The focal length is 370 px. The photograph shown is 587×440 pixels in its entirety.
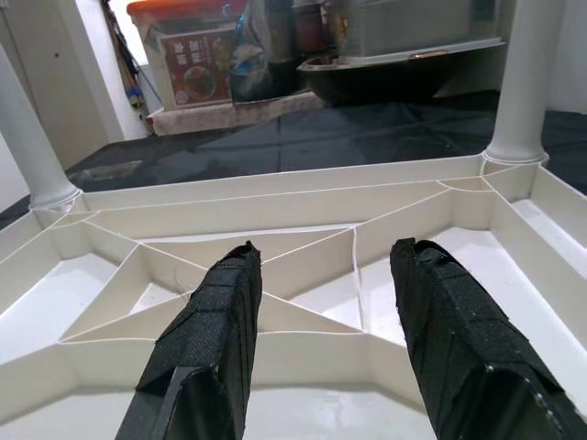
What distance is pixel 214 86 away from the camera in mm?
1022

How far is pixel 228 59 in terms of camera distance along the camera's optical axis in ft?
3.25

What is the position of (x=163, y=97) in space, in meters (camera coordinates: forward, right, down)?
(1.041, -0.366, -0.333)

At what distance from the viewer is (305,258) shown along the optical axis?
9.51 inches

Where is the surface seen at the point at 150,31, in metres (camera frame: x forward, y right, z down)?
(0.963, -0.372, -0.479)

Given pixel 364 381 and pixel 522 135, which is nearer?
pixel 364 381

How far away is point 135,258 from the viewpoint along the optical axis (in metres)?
0.27

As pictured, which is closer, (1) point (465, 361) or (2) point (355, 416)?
(1) point (465, 361)

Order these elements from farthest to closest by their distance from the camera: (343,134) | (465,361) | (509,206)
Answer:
(343,134) > (509,206) > (465,361)

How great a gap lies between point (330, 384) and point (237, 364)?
0.391 feet

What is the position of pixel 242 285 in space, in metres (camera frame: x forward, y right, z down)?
(0.081, -0.011, 0.015)

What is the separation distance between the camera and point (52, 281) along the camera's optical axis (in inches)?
12.26

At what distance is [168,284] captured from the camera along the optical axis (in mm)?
277

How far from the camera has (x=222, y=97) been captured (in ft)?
3.40

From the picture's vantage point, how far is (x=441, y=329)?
7.2cm

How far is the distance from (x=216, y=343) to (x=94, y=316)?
0.20 m

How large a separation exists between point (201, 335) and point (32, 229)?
0.39 m

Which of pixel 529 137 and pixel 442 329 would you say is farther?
pixel 529 137

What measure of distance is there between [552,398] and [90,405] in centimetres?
21.2

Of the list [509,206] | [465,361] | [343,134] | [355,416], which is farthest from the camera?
[343,134]

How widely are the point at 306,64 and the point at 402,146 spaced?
1.412 ft

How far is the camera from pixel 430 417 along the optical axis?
0.08 meters

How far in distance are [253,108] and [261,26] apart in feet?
0.68
